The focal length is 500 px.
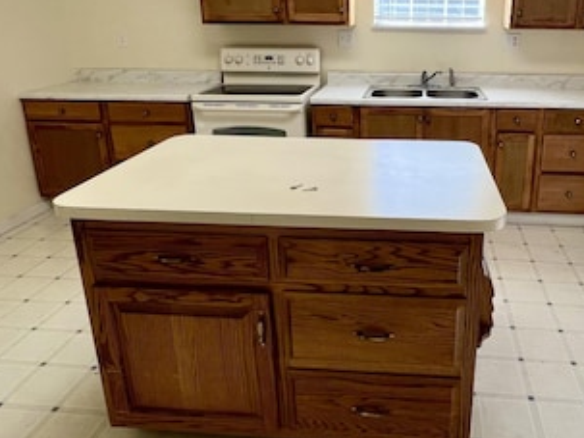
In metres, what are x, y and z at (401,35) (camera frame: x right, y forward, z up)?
(0.81, 3.44, 1.34)

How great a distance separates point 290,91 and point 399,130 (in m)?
0.88

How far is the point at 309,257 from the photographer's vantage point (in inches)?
56.7

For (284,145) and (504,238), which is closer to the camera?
(284,145)

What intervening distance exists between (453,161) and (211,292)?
2.92ft

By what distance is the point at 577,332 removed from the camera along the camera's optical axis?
2.18 meters

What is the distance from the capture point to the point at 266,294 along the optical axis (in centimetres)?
151

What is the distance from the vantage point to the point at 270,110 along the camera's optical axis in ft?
10.6

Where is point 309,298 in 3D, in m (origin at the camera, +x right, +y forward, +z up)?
(0.07, 1.49, -0.22)

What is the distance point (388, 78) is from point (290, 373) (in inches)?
100

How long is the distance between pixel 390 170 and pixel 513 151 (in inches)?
70.3

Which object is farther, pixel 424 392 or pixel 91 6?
pixel 91 6

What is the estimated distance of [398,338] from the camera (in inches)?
58.1

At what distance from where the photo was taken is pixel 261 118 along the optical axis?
10.8ft

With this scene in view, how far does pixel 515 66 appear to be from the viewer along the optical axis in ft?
10.8

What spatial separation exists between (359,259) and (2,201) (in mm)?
3082

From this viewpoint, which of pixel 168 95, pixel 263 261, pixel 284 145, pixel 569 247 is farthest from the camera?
pixel 168 95

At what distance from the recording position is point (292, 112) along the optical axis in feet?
10.6

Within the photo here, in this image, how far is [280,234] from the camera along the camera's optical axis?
1.43 meters

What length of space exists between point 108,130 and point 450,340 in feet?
9.62

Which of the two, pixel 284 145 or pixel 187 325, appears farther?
pixel 284 145

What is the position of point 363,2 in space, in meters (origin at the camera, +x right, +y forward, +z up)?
(0.53, 3.43, 1.57)

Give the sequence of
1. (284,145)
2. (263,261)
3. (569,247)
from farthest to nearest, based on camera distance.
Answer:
(569,247)
(284,145)
(263,261)
